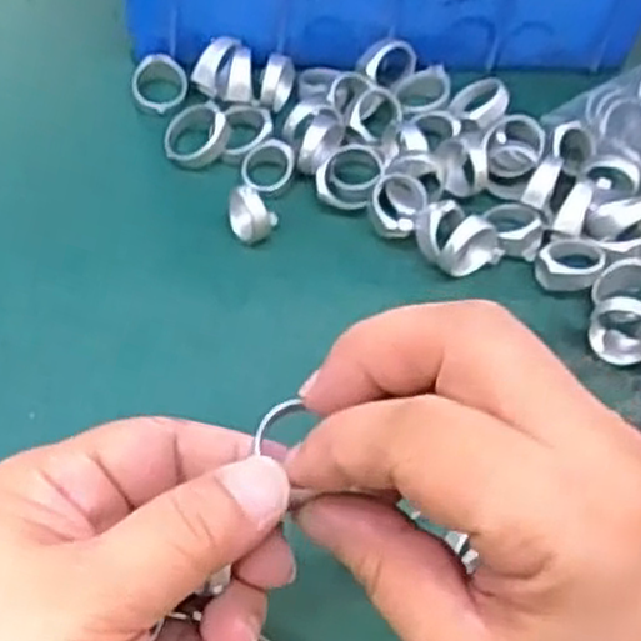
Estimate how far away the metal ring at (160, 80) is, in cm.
42.2
